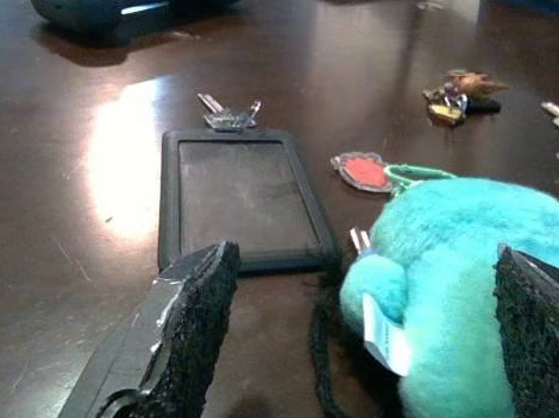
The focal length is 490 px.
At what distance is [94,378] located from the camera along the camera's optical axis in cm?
7.4

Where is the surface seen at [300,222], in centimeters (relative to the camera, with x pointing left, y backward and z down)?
(-0.9, -19.6, 0.5)

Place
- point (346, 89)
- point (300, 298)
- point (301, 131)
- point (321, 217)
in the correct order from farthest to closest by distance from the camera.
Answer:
1. point (346, 89)
2. point (301, 131)
3. point (321, 217)
4. point (300, 298)

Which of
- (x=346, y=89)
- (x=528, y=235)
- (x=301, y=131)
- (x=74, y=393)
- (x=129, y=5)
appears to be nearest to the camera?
(x=74, y=393)

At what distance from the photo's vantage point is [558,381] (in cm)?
8.0

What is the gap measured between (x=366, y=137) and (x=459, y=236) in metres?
0.145

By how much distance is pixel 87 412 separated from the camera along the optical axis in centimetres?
6.8

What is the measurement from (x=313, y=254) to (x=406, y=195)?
0.041 meters

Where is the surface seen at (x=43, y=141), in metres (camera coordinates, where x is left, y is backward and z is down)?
(0.114, -0.236, -0.033)

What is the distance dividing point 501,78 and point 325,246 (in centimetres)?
28.1

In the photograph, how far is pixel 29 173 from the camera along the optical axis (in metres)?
0.212

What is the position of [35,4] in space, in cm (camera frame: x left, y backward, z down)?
(19.4, -37.8, -16.3)

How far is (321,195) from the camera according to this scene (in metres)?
0.220

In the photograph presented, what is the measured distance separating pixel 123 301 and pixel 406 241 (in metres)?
0.091

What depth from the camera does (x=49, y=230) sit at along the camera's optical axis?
0.183 meters

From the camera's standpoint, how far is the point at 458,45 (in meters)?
0.459

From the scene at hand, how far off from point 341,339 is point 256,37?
330 millimetres

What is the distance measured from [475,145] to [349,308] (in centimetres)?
17.9

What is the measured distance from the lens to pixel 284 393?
13.7 centimetres

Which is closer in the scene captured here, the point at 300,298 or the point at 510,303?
the point at 510,303

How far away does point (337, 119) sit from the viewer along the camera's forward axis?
0.288 meters

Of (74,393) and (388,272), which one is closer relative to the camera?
(74,393)

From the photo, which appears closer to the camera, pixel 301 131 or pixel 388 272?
pixel 388 272
